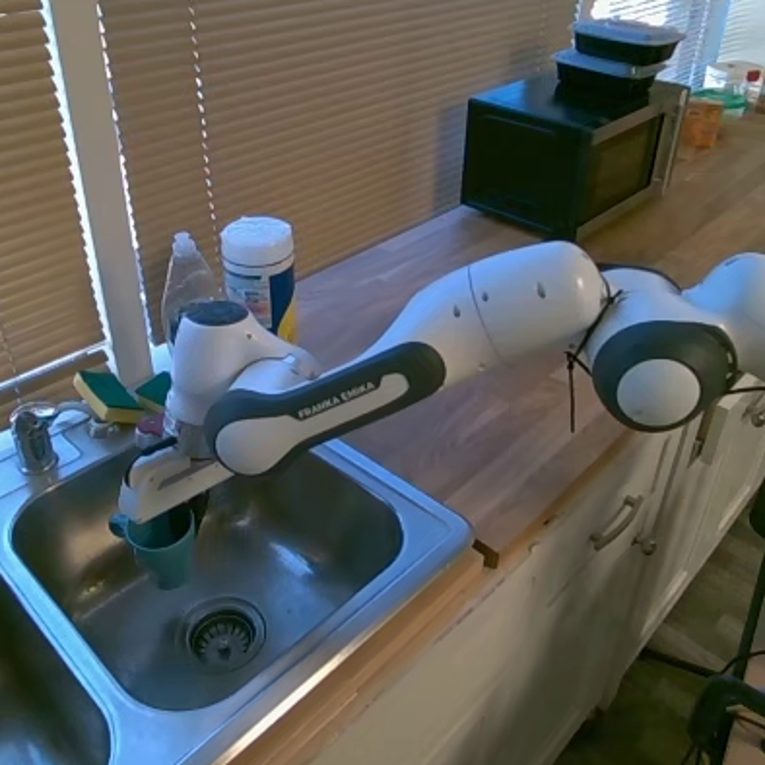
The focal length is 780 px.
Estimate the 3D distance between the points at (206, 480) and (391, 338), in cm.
35.3
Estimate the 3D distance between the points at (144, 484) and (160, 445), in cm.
4.6
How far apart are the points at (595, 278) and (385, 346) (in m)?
0.21
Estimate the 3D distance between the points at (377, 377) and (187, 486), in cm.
33.1
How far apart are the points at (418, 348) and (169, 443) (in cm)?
33.7
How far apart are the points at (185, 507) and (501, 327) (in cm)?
47.6
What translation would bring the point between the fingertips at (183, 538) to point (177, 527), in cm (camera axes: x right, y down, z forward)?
-0.4, -2.1, -2.1
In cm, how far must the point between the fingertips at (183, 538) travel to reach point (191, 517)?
5.0
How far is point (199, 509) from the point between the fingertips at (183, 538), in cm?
5.7
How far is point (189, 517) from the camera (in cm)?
99.8
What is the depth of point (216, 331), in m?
0.85
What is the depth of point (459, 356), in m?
0.76
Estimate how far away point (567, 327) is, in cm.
74.4
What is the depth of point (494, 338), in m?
0.75
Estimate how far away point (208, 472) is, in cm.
97.3
